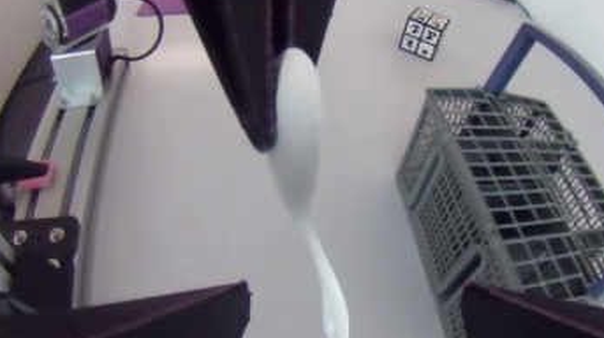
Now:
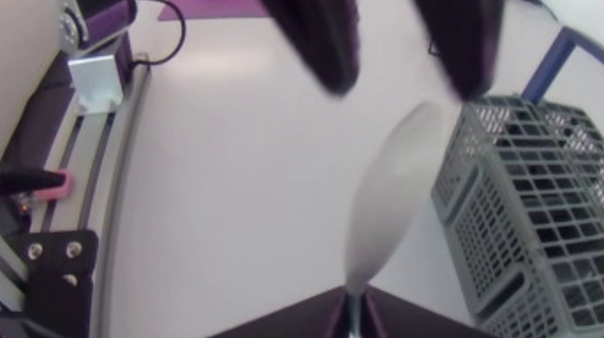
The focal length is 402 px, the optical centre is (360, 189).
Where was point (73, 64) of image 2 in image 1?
[55, 58]
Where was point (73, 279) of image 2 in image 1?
[56, 262]
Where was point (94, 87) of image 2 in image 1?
[75, 81]
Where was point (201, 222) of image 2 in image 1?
[177, 210]
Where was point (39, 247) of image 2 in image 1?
[24, 233]
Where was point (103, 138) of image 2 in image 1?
[83, 130]
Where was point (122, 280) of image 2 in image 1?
[102, 265]
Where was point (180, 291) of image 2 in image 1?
[157, 275]
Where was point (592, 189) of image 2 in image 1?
[551, 176]
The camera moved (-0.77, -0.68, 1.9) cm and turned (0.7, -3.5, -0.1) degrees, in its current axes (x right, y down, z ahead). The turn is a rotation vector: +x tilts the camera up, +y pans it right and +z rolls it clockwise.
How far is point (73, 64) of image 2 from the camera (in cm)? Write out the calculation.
Match in image 1: (55, 58)
Lens distortion: too large to triangulate
Depth by eye ≈ 32.6 cm
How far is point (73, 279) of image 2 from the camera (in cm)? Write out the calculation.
Match in image 1: (56, 262)
Lens distortion: too large to triangulate
Depth by eye ≈ 23.6 cm
